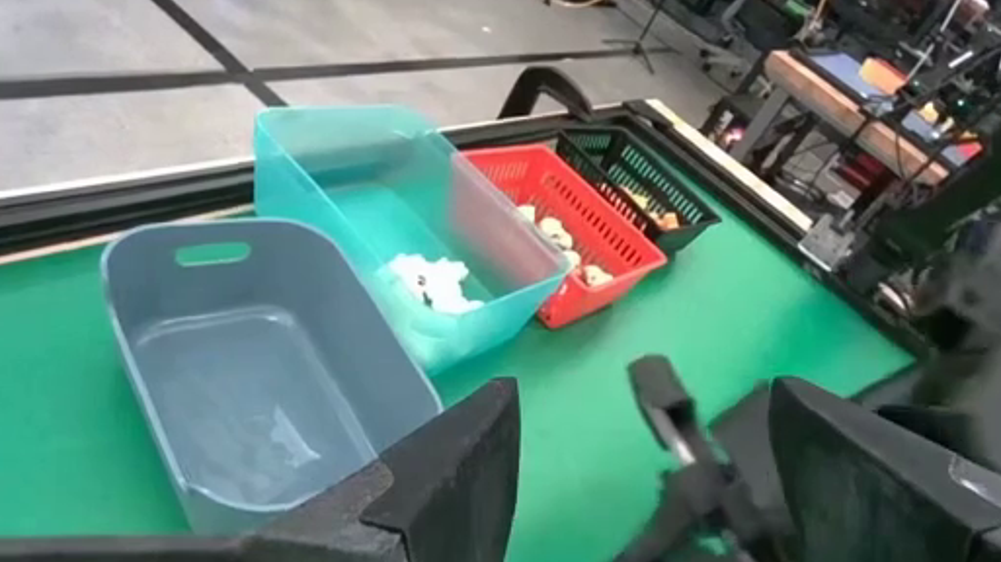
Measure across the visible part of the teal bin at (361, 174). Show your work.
Physical size ≈ 19.8 cm
Edges: (283, 109), (518, 329)
Size in pixels = sqrt((518 - 283)^2 + (329 - 109)^2) = 322 px
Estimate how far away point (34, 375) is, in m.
0.270
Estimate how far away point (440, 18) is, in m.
3.134
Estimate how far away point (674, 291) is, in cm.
59.5
